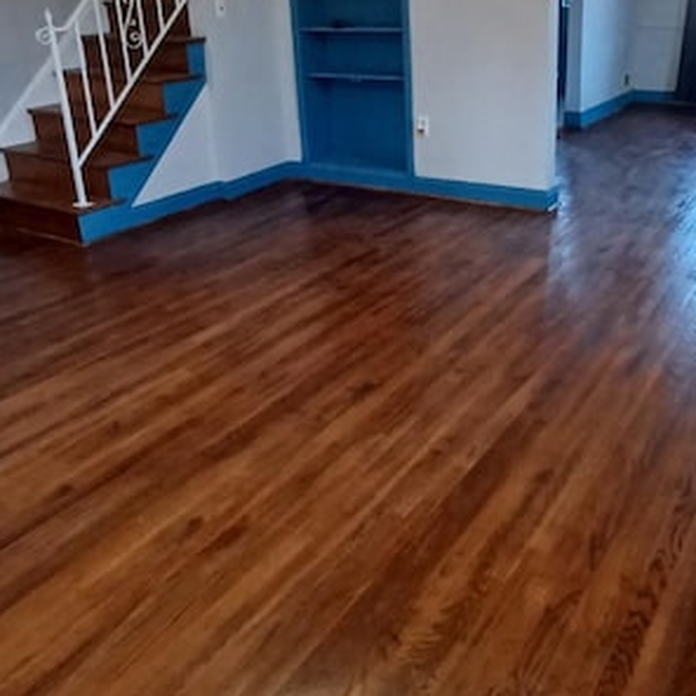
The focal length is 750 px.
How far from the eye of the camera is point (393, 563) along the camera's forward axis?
2056 millimetres

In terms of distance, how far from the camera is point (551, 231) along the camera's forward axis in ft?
14.3

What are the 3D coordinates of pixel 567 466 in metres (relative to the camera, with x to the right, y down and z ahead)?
(0.70, 0.36, 2.33)

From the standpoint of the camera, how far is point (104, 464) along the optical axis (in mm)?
2604

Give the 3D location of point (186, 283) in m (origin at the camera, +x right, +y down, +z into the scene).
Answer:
(-0.79, -0.36, 4.02)

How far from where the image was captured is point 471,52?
4.58 m

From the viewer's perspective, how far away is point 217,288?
3.94 meters

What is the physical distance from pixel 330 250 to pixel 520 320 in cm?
143

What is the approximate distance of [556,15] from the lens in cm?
419

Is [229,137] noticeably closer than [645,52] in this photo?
Yes

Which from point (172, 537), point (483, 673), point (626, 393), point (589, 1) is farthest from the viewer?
point (589, 1)

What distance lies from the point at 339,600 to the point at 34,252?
11.2ft

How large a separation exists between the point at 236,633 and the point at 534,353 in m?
1.63

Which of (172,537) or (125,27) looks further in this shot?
(125,27)

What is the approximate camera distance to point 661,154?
5835 mm

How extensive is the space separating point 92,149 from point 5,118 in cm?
78

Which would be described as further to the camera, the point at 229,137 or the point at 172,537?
the point at 229,137

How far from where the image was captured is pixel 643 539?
6.61 feet

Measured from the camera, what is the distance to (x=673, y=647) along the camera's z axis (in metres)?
1.70

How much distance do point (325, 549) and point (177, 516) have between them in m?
0.47

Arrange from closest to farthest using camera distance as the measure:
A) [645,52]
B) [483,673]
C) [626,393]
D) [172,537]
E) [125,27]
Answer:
[483,673] < [172,537] < [626,393] < [125,27] < [645,52]

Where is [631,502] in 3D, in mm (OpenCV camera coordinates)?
(832, 439, 2153)

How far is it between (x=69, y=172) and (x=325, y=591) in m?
3.73
